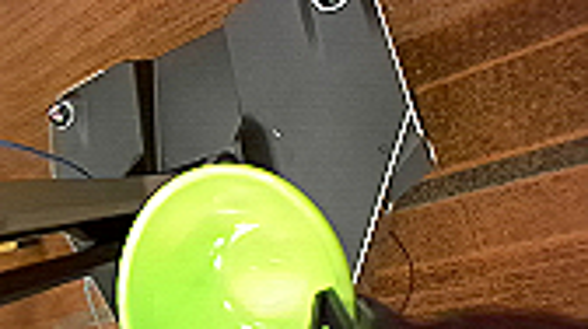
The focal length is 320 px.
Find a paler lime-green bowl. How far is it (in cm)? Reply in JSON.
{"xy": [232, 257], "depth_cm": 17.1}
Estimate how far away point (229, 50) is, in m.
0.48
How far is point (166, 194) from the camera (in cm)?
14.3
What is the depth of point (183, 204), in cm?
15.0
